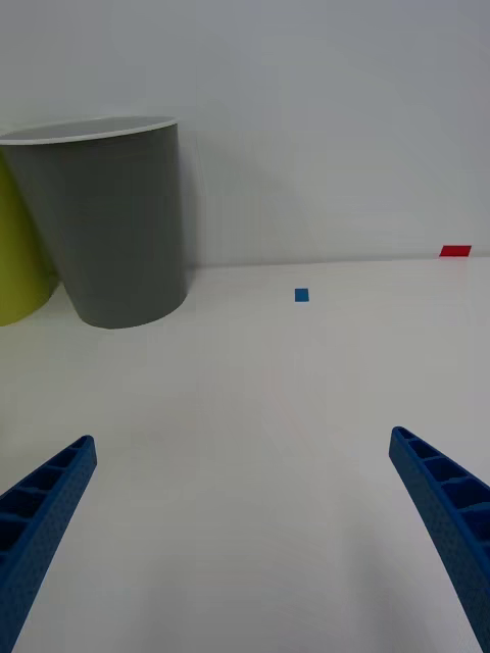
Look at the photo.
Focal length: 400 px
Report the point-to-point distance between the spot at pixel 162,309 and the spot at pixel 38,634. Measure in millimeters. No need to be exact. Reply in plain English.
Straight-line distance, the spot at pixel 162,309 to the spot at pixel 38,634: 358 mm.
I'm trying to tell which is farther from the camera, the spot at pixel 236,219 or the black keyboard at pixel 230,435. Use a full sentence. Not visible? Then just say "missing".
missing
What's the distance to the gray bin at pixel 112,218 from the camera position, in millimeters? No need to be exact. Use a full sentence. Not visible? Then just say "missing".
From the viewpoint of this photo, the gray bin at pixel 112,218 is 428 mm away.
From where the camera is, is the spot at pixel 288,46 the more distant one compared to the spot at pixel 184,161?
no
